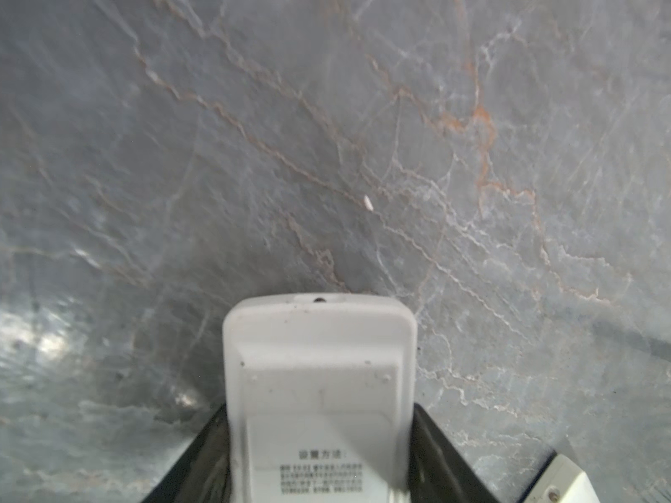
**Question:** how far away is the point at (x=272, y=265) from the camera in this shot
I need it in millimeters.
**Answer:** 91 mm

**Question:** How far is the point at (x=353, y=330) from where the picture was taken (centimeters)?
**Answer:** 7.7 cm

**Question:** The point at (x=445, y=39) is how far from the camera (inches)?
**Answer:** 4.1 in

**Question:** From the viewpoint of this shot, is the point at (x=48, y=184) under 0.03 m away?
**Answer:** no

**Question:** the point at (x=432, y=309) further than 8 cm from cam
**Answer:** yes

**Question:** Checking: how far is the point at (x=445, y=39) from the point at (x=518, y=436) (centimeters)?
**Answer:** 21.2 cm

